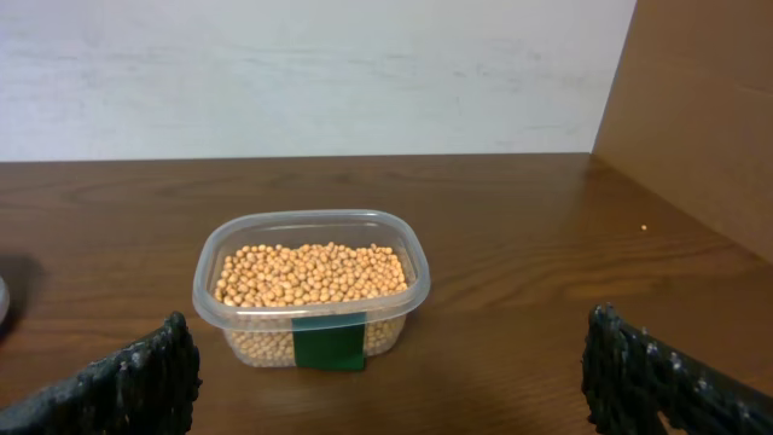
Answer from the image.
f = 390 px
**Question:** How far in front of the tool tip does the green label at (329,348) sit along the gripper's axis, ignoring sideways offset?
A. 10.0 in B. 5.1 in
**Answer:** B.

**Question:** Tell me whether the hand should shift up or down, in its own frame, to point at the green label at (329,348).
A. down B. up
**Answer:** A.

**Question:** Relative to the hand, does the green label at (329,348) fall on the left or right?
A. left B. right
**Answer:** A.

